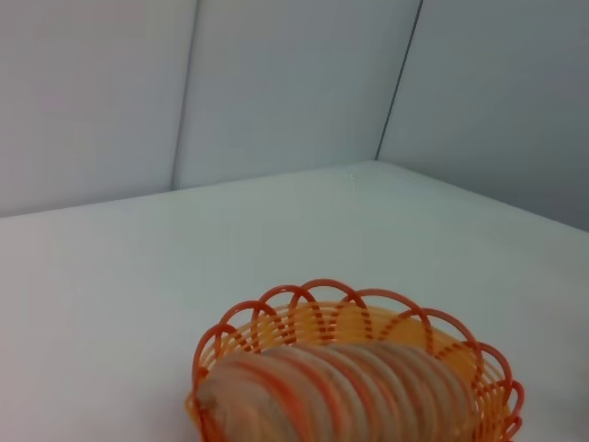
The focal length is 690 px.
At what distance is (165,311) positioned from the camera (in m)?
0.409

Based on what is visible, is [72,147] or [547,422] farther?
[72,147]

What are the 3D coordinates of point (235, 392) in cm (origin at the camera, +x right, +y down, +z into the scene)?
(-2.2, 6.5, 25.6)

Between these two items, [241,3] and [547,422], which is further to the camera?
[241,3]

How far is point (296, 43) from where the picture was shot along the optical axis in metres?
0.698

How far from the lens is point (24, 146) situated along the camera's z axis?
49.3 cm

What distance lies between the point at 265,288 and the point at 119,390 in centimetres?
15.9

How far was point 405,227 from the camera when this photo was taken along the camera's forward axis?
2.192ft

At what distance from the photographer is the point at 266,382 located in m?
0.259

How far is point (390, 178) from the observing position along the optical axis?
2.801 ft

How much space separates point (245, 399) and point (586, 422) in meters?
0.236

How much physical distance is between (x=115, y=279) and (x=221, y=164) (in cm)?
26.1

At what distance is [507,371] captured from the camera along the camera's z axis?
0.355 meters

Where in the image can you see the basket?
(494,375)

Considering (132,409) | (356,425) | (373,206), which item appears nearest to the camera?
(356,425)

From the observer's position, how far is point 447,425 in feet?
0.969

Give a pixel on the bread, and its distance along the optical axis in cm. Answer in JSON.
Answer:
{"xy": [341, 413], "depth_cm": 26.2}

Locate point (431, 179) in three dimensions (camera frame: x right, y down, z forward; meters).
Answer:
(0.177, -0.054, 0.897)

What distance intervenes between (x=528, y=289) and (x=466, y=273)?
0.052 metres
